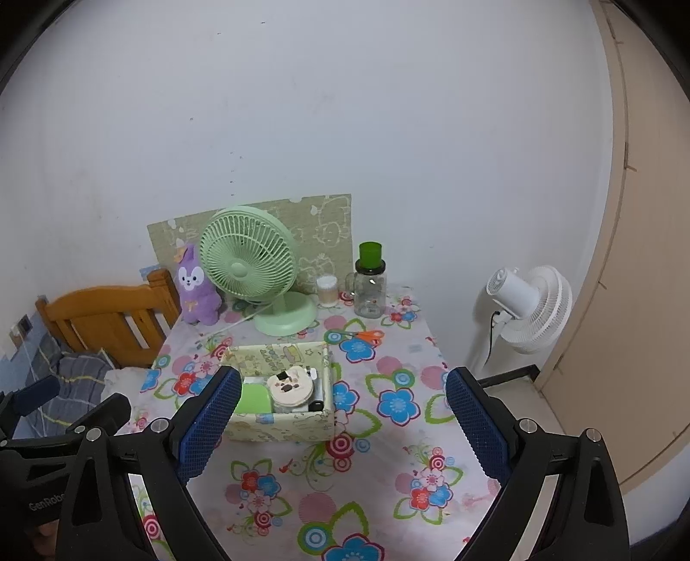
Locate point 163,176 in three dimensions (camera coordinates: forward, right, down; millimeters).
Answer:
(550, -492, -326)

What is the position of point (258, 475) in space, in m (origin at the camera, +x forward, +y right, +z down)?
(0.355, -0.142, 0.301)

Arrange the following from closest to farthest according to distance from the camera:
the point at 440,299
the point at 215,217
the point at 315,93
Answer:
the point at 215,217 → the point at 315,93 → the point at 440,299

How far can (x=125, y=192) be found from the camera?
0.55 m

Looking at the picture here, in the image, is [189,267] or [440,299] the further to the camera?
[440,299]

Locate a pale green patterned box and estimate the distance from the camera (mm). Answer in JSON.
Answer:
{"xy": [280, 425], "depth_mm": 365}

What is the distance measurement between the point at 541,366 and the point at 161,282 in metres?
1.84

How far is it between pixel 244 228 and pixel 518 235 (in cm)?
84.6

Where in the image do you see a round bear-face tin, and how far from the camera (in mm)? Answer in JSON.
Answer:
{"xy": [290, 386], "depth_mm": 425}

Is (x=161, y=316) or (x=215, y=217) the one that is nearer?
(x=215, y=217)

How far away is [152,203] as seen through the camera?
0.59m

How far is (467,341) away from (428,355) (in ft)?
1.80

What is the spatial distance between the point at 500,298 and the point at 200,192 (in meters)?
0.90

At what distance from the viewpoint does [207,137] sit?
519 millimetres

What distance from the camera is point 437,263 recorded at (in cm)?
79.1

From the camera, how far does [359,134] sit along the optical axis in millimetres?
568

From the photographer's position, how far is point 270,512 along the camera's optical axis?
30.0 cm

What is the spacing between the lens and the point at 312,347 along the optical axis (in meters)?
0.48

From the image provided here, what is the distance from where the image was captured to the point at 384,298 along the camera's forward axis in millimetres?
664
